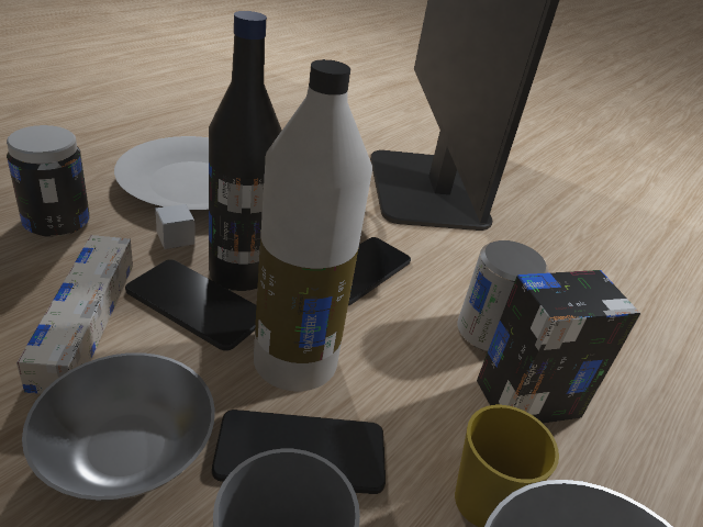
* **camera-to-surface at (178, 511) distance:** 19 in
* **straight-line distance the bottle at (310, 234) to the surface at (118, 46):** 40 in
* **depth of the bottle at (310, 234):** 19 in
